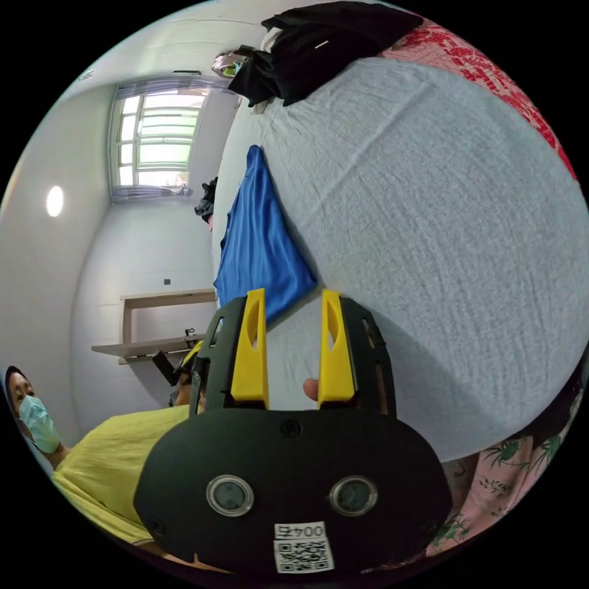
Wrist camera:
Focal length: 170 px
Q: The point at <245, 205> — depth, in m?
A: The point at <245, 205> lies at roughly 0.422 metres from the camera.
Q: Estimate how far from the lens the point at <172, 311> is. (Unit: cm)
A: Relative to the camera, the point at <172, 311> sits at a depth of 305.4 centimetres.
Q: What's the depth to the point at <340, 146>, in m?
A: The point at <340, 146> appears at a camera distance of 0.165 metres.
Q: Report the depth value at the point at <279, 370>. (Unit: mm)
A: The camera is separated from the point at <279, 370> by 358 millimetres.
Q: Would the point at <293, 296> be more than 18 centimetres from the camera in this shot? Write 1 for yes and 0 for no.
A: 1
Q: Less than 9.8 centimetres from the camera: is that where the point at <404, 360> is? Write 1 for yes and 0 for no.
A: 0
